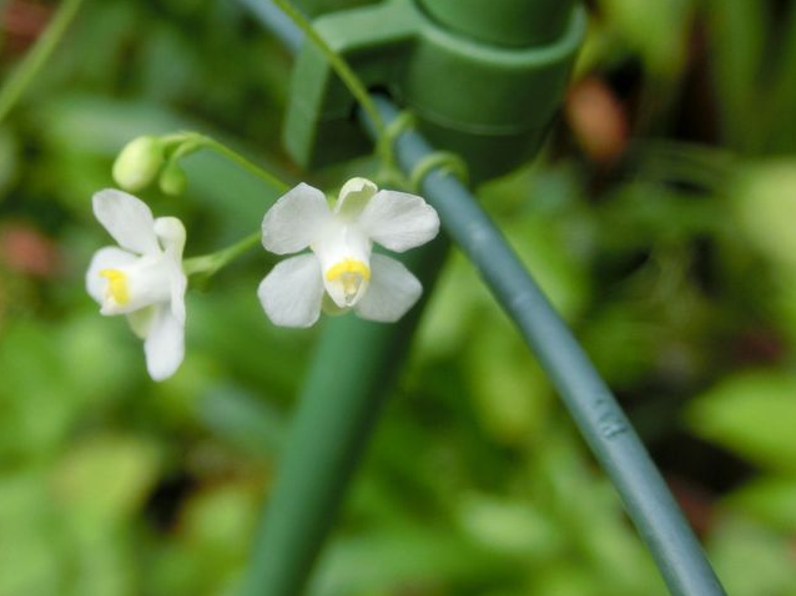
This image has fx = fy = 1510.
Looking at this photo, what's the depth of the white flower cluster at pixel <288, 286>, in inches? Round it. 3 in
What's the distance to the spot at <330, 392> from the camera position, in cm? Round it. 11 cm
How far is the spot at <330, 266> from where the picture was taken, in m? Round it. 0.08 m
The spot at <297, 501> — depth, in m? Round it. 0.11 m
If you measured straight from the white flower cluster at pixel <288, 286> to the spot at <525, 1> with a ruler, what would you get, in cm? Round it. 2 cm
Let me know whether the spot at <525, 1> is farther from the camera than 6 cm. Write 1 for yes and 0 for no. 1
